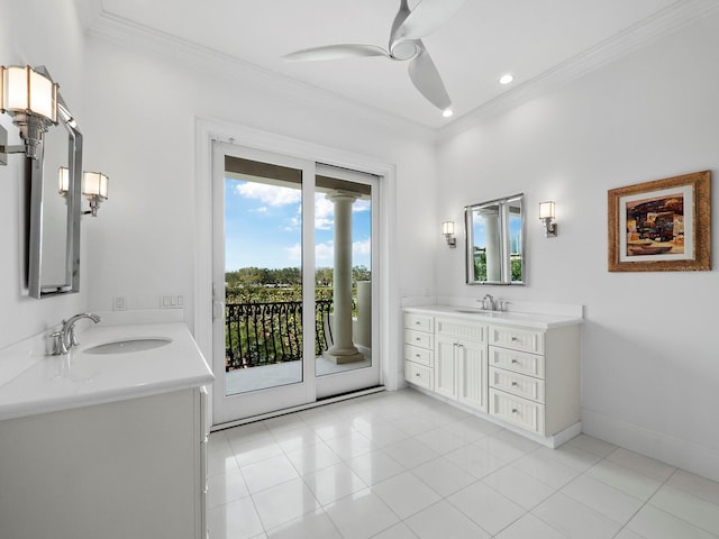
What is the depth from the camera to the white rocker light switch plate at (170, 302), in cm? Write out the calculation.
Opposite edges: (159, 302), (183, 301)
Real span across the line of sight ~ 17.9 cm
Span in pixels = sqrt((183 - 159)**2 + (302 - 301)**2) = 24 px
Focal length ~ 340 px
Distance from the camera = focal length * real span / span in pixels = 340 * 17.9 / 24 = 253.6 cm
